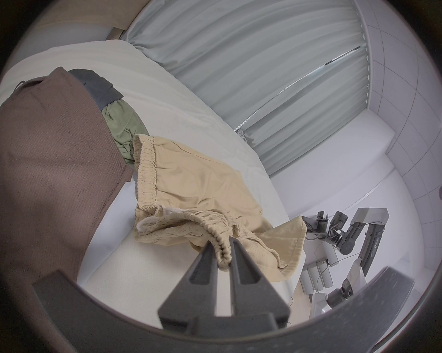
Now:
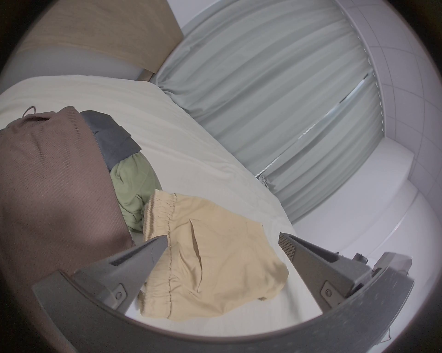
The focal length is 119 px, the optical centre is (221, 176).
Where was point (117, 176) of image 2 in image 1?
[107, 115]
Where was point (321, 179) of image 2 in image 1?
[299, 136]
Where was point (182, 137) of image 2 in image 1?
[158, 88]
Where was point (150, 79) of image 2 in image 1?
[120, 37]
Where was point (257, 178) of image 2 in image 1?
[236, 131]
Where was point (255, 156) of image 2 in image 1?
[233, 109]
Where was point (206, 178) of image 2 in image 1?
[185, 124]
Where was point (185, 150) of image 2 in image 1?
[162, 99]
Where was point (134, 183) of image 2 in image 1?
[122, 120]
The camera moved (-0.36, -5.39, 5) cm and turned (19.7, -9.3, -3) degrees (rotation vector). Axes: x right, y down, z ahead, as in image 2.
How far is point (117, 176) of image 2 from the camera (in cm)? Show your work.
Match in image 1: (107, 115)
Lens distortion: too large to triangulate
Estimated depth ≈ 14.4 cm
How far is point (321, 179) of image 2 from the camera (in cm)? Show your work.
Match in image 1: (299, 136)
Lens distortion: too large to triangulate
Estimated depth ≈ 137.7 cm
